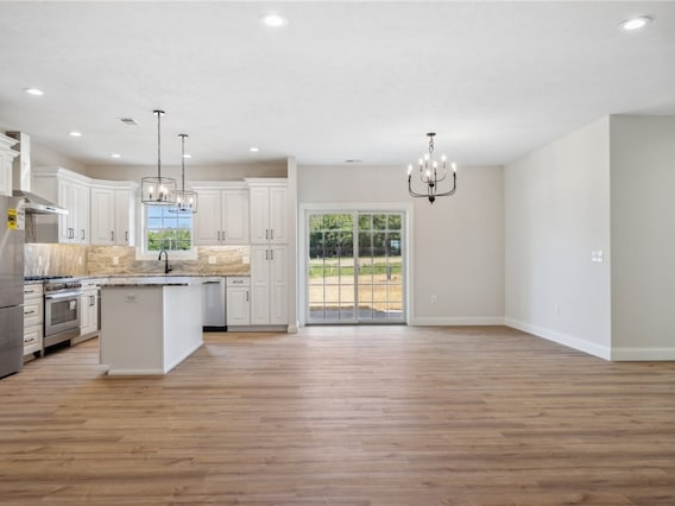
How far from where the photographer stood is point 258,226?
24.1ft

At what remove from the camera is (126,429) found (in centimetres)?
301

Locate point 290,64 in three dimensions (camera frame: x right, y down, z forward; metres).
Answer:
(-0.39, -1.57, 3.68)

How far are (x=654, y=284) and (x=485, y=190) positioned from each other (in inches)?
130

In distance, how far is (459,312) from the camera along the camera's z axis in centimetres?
789

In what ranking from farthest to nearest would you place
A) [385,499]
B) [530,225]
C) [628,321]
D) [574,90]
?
[530,225]
[628,321]
[574,90]
[385,499]

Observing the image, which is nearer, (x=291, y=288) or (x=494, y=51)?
(x=494, y=51)

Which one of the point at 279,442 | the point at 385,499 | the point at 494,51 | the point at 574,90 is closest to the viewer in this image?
the point at 385,499

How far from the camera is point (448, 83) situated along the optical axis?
415 cm

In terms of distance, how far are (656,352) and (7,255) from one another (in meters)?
7.05

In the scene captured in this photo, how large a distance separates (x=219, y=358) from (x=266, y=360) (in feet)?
2.00

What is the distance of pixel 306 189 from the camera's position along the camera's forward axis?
25.6 feet

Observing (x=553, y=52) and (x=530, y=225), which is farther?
(x=530, y=225)

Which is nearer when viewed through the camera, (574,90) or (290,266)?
(574,90)

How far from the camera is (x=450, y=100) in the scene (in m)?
4.60

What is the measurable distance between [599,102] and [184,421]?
5.01 meters

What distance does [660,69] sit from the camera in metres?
3.92

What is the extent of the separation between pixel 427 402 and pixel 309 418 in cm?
101

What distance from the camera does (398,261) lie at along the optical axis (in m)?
8.04

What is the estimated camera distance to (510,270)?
7731 mm

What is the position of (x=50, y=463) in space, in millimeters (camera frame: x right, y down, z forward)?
(-1650, 1212, 2492)

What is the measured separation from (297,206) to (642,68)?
5.07 metres

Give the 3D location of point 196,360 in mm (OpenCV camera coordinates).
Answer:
(-1654, 1260, 5136)
